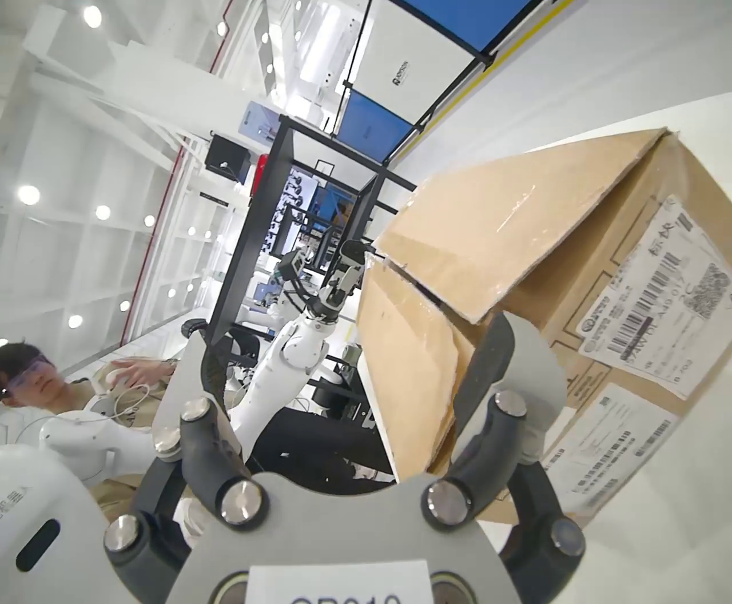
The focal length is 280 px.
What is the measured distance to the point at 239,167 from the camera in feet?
12.253

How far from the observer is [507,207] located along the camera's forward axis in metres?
0.176

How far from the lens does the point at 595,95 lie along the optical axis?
3.428 feet

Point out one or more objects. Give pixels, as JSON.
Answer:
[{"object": "labelled end wall", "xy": [645, 320]}]

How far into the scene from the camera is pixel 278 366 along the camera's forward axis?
589 millimetres

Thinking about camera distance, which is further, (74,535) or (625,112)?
(625,112)

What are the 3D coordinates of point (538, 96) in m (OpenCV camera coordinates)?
(1.029, -1.182, 1.390)

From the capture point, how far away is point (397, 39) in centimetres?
199.6

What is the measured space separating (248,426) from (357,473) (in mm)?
639

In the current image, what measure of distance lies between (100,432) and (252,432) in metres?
0.277

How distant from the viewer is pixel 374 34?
2015 mm

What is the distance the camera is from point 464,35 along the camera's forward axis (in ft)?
5.916

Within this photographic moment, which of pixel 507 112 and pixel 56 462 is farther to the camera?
pixel 507 112

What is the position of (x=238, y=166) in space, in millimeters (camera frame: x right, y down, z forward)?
(-1587, -1973, 3729)

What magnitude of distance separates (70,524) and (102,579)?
78 mm

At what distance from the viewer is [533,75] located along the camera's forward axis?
1475mm

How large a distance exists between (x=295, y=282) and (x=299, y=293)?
2.6 cm
